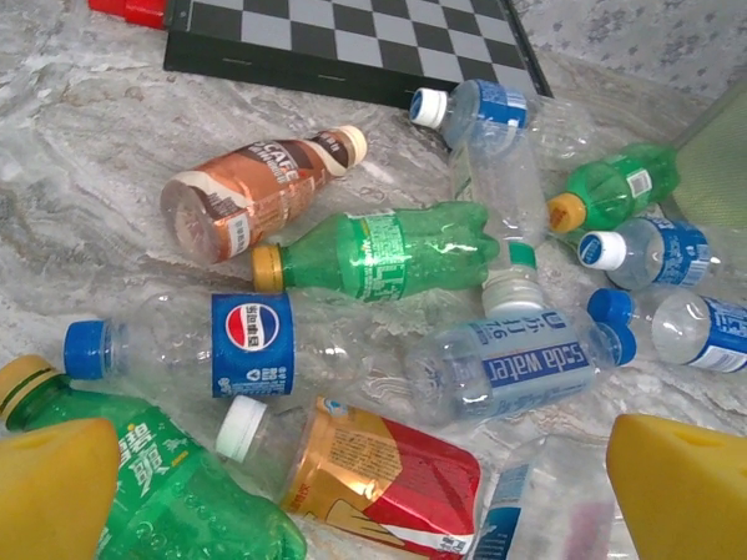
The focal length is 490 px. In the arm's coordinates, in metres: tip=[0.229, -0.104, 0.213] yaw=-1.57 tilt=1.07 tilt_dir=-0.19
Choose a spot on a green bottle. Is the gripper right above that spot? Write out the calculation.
Green bottle: pixel (167, 504)
Going straight down, the gripper lands at: (255, 523)
Gap right in the image ≈ -0.037 m
Gap up in the image ≈ 0.005 m
Image right, in the arm's axes = (cos(yaw), sin(yaw)) = (cos(-1.57), sin(-1.57)) = (0.001, -1.000)
Image up, in the arm's axes = (-sin(yaw), cos(yaw)) = (1.000, 0.001)
Move = gap right × image right + gap up × image up = -0.037 × (0.001, -1.000) + 0.005 × (1.000, 0.001) = (0.005, 0.037) m
Target = tip + move = (0.229, -0.104) + (0.005, 0.037) = (0.234, -0.067) m
Distance to move = √(0.005² + 0.037²) = 0.037 m
Lined up (within 0.02 m)? 0.037 ≥ 0.02, so no
